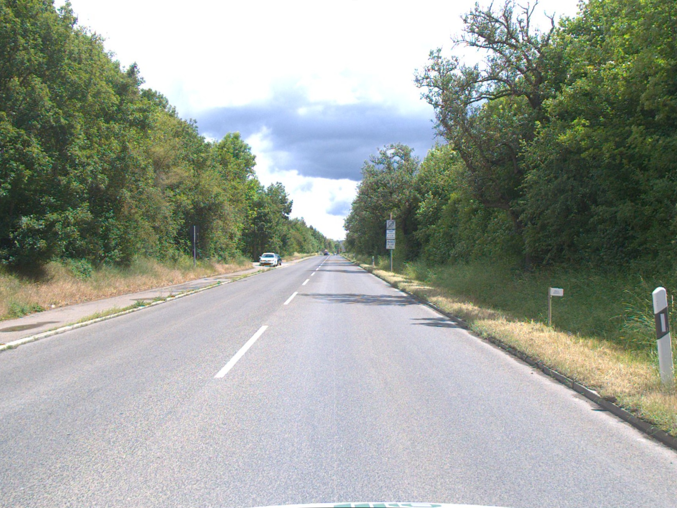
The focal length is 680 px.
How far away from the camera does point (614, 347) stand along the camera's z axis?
1100 centimetres

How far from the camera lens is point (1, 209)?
2147 centimetres

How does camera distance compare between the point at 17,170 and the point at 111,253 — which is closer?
the point at 17,170

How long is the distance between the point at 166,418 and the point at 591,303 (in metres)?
11.0

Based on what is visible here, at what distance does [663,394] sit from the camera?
257 inches

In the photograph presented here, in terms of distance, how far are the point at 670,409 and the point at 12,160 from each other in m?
19.1

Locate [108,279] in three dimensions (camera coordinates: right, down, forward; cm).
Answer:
(-920, 98, 2758)

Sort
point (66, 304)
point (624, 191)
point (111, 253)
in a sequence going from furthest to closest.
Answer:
point (111, 253) > point (66, 304) > point (624, 191)

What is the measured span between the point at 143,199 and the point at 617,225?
22040mm

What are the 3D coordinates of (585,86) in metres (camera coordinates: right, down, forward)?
(6.76, -4.36, 18.52)

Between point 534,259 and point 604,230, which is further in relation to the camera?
point 534,259

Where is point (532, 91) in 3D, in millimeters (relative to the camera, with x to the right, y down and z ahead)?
(6104, -4878, 21382)

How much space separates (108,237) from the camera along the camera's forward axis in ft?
97.8

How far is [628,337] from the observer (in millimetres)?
12386

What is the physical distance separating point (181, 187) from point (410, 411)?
125 ft

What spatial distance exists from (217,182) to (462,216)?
20.5 meters

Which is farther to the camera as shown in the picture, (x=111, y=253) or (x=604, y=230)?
(x=111, y=253)

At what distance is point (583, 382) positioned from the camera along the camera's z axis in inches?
312

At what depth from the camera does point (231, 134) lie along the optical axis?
64.2 m

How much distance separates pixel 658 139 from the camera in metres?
16.4

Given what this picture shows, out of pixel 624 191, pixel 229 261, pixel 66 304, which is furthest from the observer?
pixel 229 261

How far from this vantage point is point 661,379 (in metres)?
6.98

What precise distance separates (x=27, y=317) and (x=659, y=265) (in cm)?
1546
